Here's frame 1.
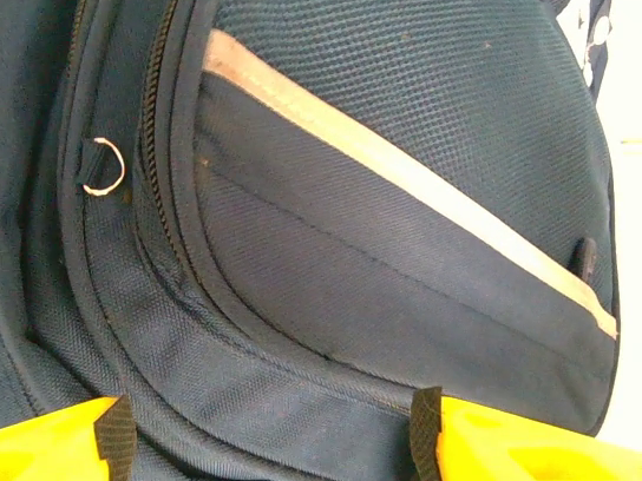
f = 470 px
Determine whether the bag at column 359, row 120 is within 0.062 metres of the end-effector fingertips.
No
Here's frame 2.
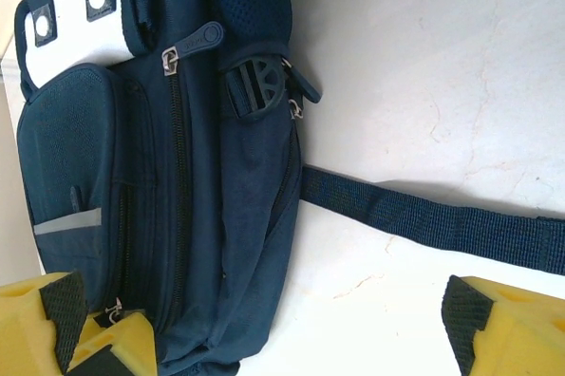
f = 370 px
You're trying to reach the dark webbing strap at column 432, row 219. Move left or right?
right
